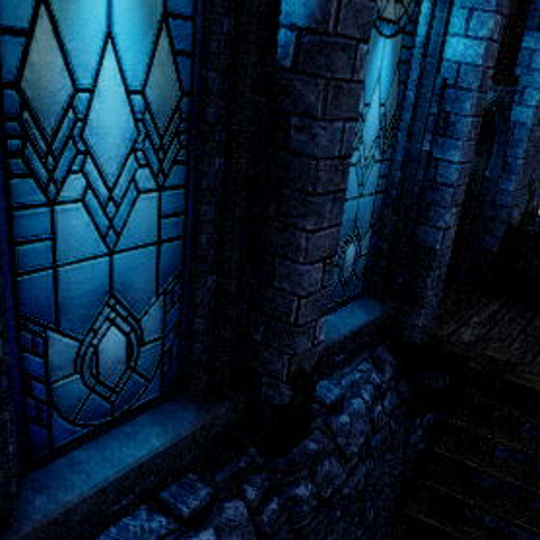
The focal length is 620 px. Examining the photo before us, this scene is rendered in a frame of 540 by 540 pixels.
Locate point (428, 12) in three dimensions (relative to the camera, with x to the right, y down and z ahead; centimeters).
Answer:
(152, -234, 599)

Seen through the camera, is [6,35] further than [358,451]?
No

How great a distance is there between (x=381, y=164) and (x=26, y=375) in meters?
4.02

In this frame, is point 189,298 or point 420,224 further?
point 420,224

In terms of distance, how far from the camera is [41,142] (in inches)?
123

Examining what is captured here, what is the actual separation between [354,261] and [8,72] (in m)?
3.97

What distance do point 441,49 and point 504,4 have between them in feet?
2.87

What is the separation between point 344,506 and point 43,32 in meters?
4.72

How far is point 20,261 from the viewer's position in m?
3.18

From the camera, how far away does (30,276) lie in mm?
3239

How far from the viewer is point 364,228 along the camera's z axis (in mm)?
6291

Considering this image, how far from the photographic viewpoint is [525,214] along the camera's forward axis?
41.9 feet

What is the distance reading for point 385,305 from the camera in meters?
6.84

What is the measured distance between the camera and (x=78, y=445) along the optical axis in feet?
12.4

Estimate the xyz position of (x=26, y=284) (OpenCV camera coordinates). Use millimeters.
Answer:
(-1132, 100, 3232)

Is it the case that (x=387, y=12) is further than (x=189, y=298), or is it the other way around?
(x=387, y=12)

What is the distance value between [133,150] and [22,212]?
0.71 meters

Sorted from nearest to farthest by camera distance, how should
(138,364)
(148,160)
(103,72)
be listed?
1. (103,72)
2. (148,160)
3. (138,364)

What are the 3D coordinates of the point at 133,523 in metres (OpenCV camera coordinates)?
(-0.90, 1.72, 4.18)

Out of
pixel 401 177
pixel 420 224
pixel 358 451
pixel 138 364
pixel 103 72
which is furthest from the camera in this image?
pixel 420 224

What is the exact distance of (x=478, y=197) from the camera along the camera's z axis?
9.20m

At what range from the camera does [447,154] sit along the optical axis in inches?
264

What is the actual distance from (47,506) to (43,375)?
0.70m
